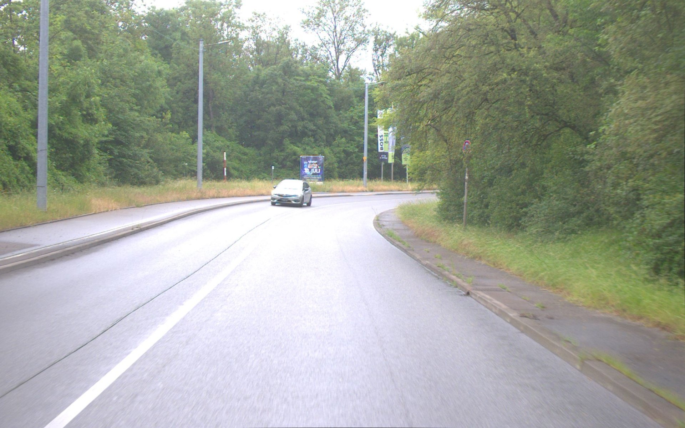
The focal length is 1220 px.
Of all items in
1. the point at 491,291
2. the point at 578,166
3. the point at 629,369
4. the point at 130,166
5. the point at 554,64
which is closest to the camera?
the point at 629,369

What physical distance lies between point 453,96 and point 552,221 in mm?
6269

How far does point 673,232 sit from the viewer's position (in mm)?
19682

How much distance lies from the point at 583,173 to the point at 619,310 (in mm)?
16260

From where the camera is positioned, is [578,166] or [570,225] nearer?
[570,225]

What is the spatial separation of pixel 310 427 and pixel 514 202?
91.4 ft

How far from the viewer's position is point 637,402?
29.1 feet

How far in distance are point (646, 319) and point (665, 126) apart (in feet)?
17.0

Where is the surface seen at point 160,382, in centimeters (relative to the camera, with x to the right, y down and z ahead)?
(-142, 136, 968)

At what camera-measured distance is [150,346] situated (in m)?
11.8

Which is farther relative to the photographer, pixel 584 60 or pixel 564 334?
pixel 584 60

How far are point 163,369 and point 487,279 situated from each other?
37.1ft

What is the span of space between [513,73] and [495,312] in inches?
528

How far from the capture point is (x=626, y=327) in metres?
13.7

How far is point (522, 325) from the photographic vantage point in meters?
14.2

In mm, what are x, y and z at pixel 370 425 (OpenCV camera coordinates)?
(203, 1435, 8177)

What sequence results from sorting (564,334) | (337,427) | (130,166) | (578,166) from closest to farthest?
(337,427) < (564,334) < (578,166) < (130,166)

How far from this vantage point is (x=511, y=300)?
17.0 metres

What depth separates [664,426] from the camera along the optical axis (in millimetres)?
8077

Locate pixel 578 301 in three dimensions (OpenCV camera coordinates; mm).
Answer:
(3274, 1251, 16790)

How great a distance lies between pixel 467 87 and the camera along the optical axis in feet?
119

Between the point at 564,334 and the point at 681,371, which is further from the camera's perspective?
the point at 564,334

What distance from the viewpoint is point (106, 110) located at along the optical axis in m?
56.5
